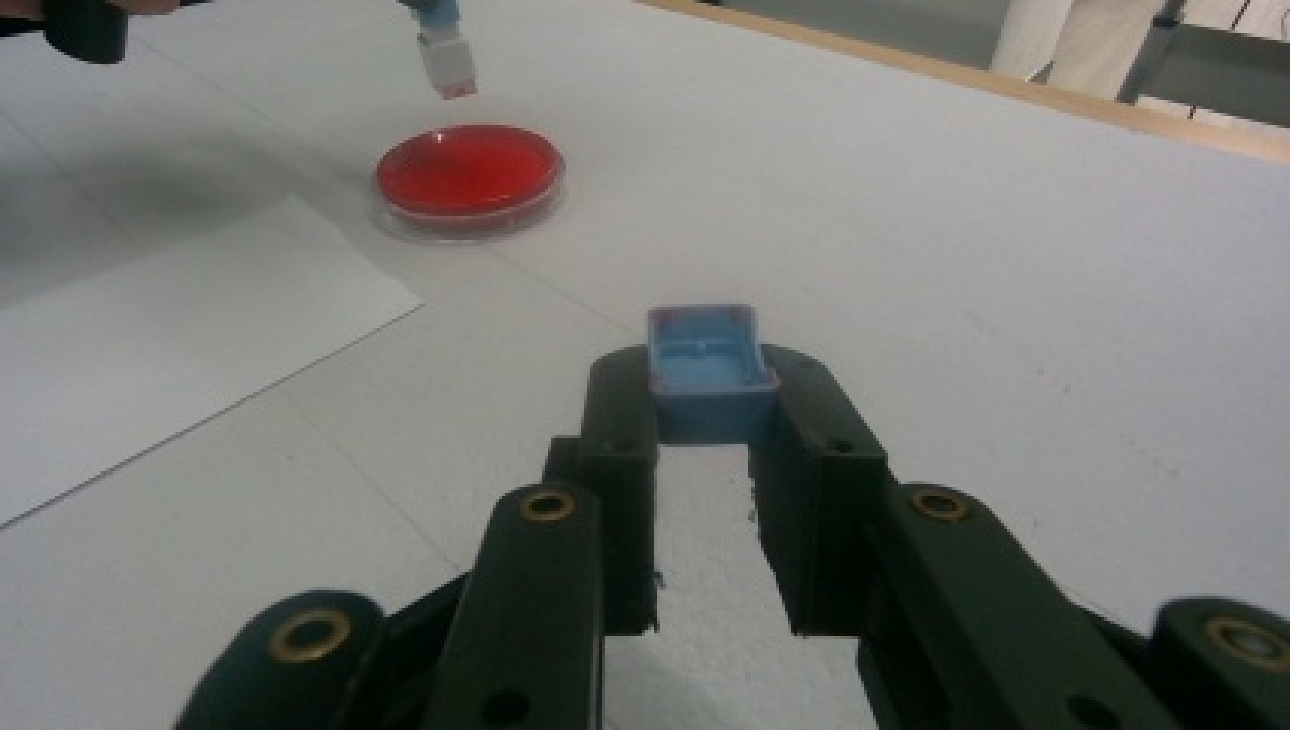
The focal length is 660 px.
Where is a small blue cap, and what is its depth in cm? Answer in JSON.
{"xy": [701, 366], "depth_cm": 10.2}
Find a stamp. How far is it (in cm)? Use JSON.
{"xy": [445, 56], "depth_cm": 24.5}
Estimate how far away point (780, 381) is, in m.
0.093
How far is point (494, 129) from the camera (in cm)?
30.3
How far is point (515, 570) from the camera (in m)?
0.061
